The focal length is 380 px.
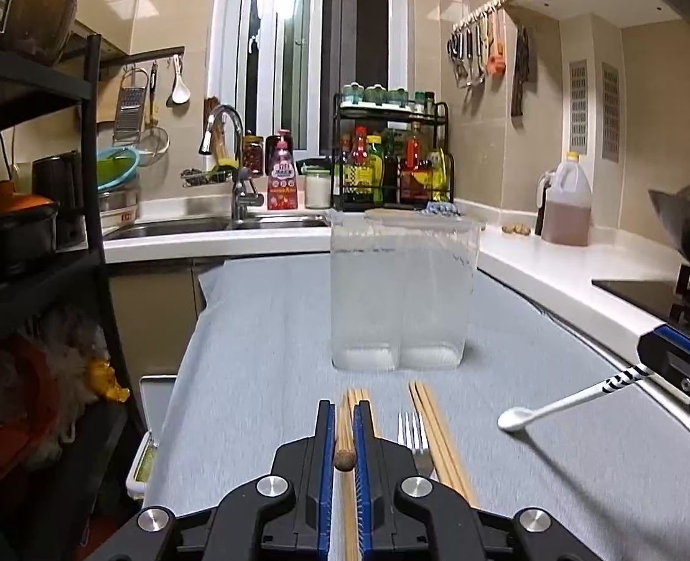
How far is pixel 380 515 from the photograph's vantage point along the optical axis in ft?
0.23

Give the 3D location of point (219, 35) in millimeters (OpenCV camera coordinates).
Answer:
(-483, -966, 1214)

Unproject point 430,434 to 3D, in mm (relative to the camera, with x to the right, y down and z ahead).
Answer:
(68, 121, 280)

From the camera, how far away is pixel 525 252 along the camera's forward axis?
74.6cm

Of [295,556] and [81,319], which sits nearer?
[295,556]

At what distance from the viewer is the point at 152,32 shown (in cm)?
107.7

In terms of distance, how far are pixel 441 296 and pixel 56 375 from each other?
793 mm

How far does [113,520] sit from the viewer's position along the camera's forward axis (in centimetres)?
64.5

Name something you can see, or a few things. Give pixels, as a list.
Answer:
- clear container [402, 291]

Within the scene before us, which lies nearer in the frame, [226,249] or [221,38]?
[226,249]

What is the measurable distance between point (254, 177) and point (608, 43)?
127.7cm

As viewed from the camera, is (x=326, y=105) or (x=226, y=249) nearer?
(x=226, y=249)

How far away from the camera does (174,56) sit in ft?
3.70

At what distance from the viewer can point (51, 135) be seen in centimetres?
92.9

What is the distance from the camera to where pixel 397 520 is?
6.9 centimetres

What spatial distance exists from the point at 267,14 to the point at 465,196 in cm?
106.6

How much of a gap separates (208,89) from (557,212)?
120.5cm

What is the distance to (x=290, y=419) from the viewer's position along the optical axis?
11.90 inches
